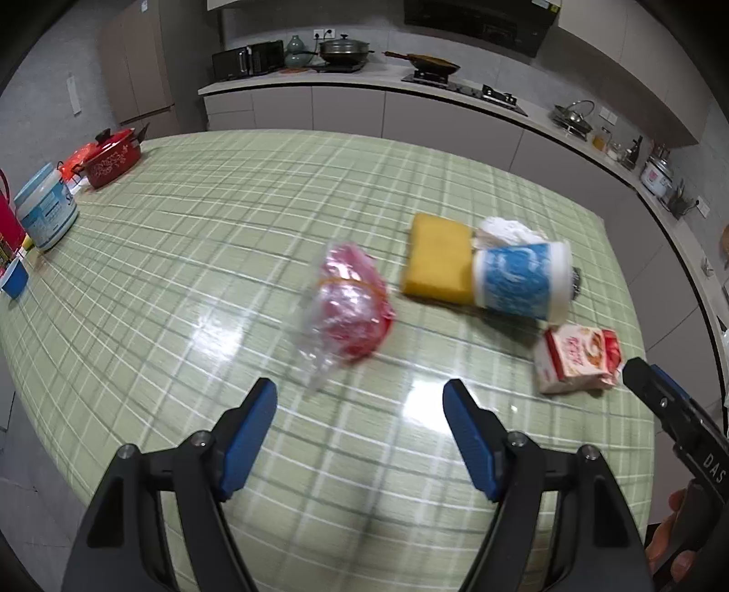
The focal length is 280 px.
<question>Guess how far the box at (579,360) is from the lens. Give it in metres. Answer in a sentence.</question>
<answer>The box at (579,360) sits about 0.180m away.</answer>
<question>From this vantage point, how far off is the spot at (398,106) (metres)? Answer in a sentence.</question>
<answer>The camera is 1.187m from the spot at (398,106).</answer>
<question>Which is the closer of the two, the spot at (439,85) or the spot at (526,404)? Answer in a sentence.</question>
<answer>It looks like the spot at (526,404) is nearer.</answer>
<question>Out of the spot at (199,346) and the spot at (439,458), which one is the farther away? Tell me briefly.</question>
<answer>the spot at (199,346)</answer>
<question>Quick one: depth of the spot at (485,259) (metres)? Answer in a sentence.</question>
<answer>The spot at (485,259) sits about 0.211m away.</answer>
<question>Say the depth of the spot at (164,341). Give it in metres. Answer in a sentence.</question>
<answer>The depth is 0.209m.</answer>
